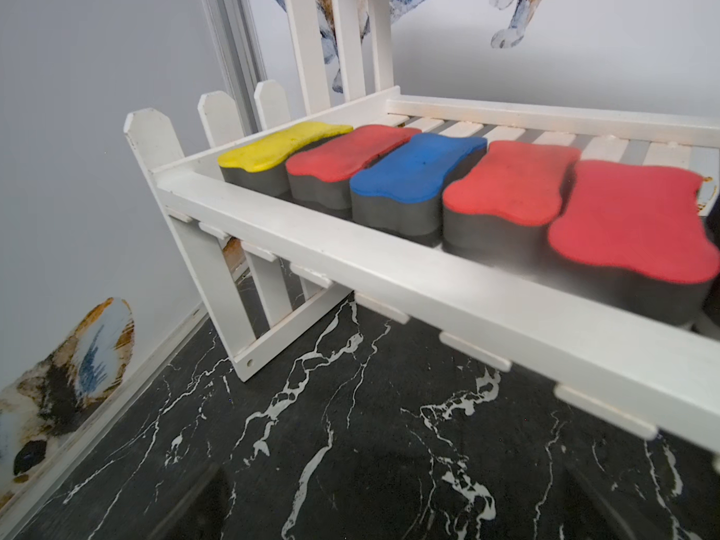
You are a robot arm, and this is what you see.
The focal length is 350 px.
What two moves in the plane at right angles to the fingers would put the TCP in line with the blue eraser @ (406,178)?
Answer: Right: 0.5 centimetres, up: 6.3 centimetres.
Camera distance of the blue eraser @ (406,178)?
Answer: 12.9 centimetres.
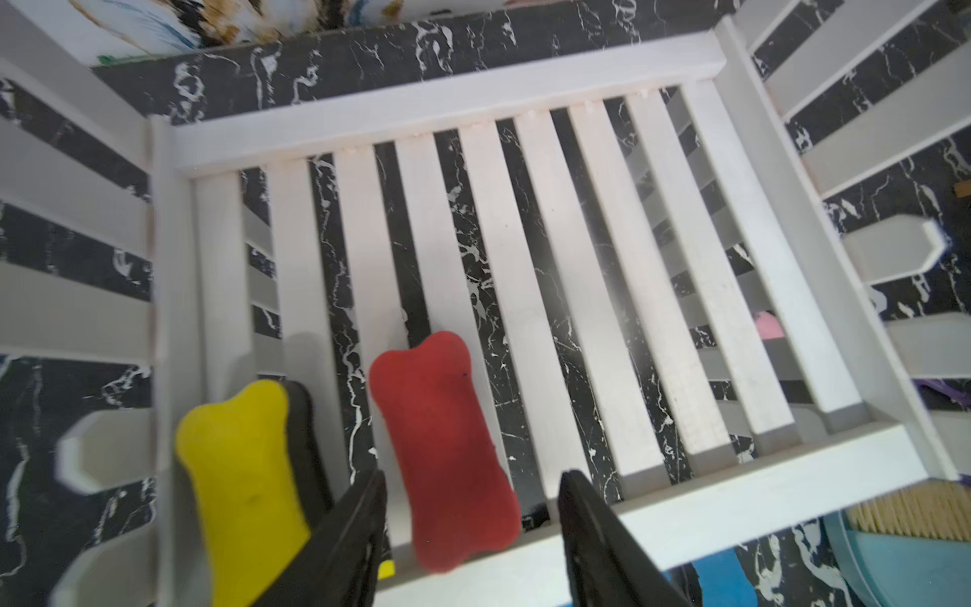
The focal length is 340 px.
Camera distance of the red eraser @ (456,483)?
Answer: 11.2 centimetres.
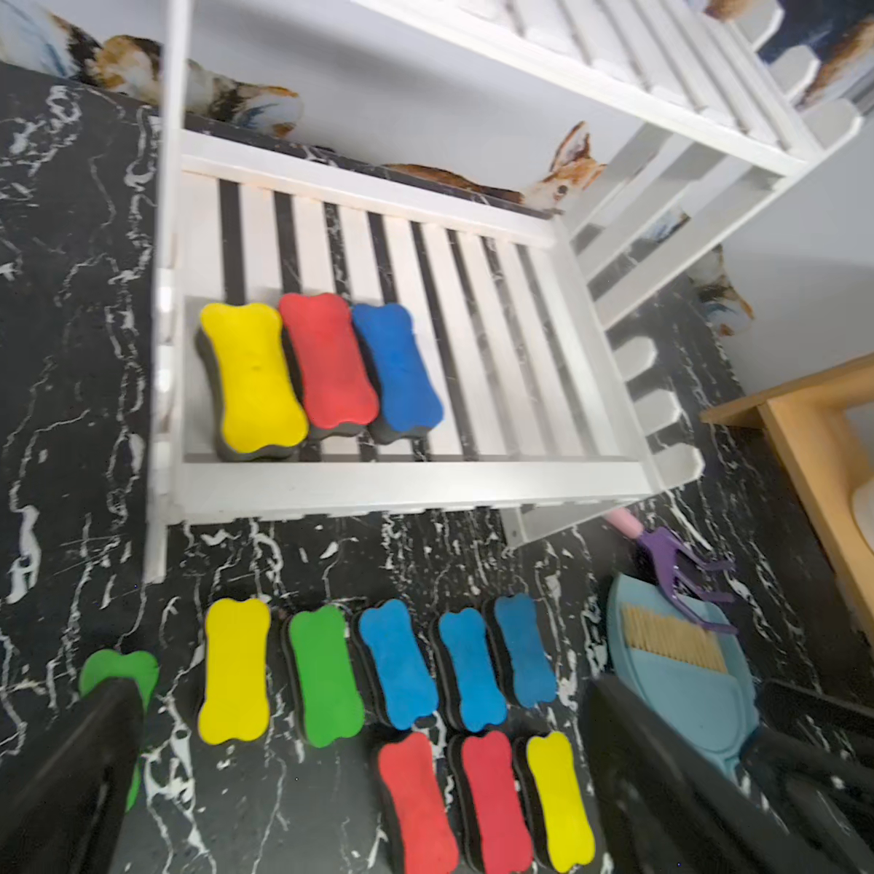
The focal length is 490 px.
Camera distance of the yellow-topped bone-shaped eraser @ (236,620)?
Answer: 29.9 centimetres.
